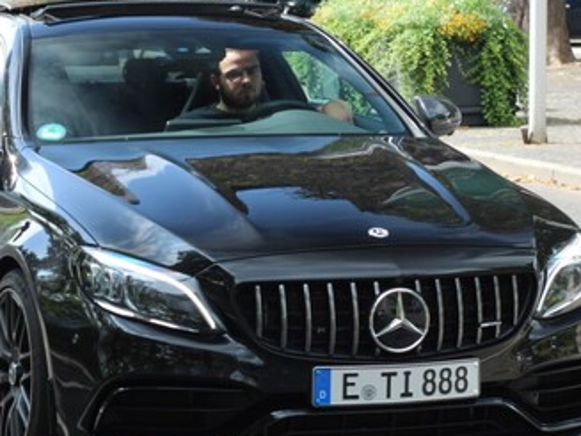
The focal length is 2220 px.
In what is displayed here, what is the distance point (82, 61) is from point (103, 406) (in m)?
1.89

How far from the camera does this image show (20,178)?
7075mm

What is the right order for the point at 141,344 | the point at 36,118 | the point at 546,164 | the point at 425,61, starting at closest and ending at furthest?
the point at 141,344 < the point at 36,118 < the point at 546,164 < the point at 425,61

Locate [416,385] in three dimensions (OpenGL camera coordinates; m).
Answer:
(0.35, -0.46, -6.21)

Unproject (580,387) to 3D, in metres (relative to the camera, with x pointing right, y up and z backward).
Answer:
(0.85, -0.50, -6.62)

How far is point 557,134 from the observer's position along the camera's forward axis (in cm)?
2005

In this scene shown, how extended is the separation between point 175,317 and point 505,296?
38.1 inches

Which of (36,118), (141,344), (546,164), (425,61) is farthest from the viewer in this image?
(425,61)

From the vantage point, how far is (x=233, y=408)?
617 cm

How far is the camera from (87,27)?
26.1 feet

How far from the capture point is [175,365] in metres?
6.13

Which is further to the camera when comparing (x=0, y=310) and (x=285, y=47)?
(x=285, y=47)

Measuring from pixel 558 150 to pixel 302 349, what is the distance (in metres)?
12.6

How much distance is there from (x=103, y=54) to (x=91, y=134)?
1.42 ft

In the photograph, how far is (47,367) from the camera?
641 cm

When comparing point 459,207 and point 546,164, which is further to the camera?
point 546,164

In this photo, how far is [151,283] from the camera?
20.3ft

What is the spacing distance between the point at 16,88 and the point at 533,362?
2.23 meters

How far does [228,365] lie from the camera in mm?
6101

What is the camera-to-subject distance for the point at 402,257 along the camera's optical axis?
626 cm

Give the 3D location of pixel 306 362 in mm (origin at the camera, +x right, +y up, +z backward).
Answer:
(44, -395, -6119)

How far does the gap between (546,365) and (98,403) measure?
1.29m

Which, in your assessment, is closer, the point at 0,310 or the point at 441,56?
the point at 0,310
